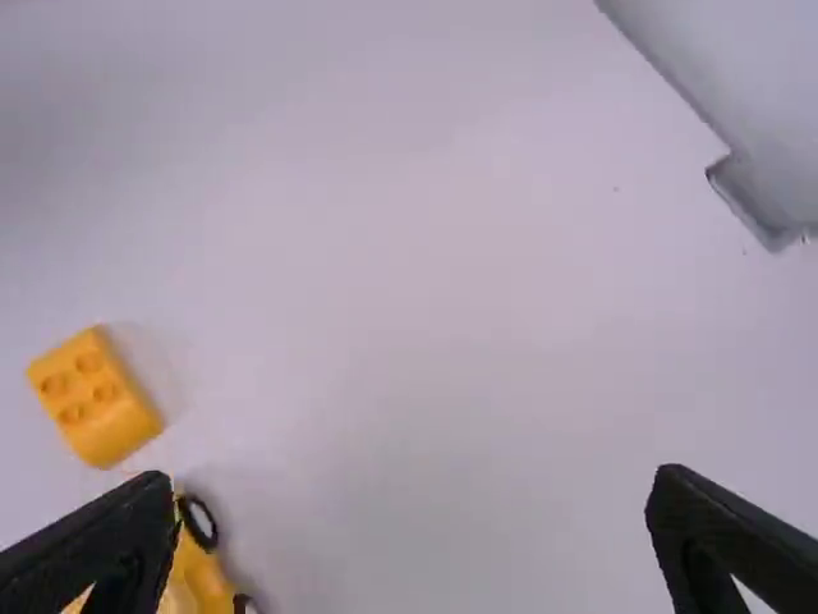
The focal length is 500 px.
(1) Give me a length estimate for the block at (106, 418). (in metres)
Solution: roughly 0.058 metres
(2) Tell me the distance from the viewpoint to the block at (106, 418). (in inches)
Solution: roughly 8.6 inches
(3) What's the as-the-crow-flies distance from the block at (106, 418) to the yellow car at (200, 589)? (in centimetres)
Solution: roughly 8.3 centimetres
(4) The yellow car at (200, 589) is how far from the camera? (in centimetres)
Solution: roughly 19.8 centimetres
